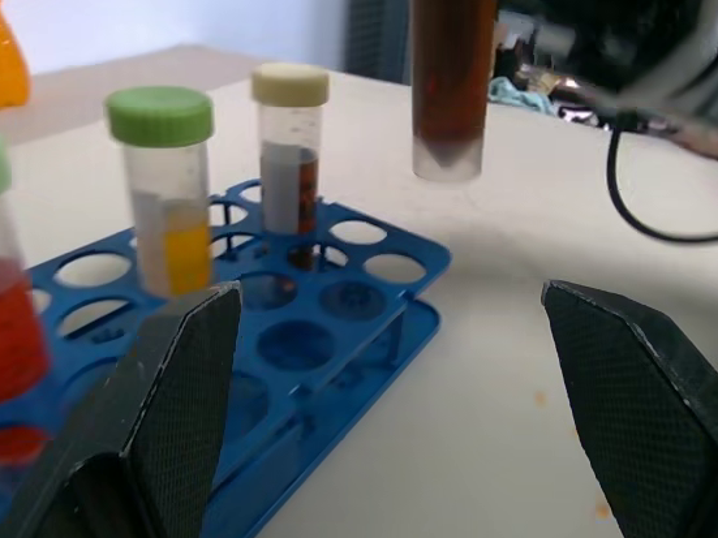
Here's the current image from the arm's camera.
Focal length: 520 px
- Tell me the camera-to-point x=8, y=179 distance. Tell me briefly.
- Point x=8, y=179 is at a depth of 133 mm.
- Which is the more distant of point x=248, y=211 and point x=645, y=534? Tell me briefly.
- For point x=248, y=211 versus point x=645, y=534, the deeper object is point x=248, y=211.
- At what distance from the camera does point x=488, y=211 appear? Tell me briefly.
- Point x=488, y=211 sits 389 mm from the camera.
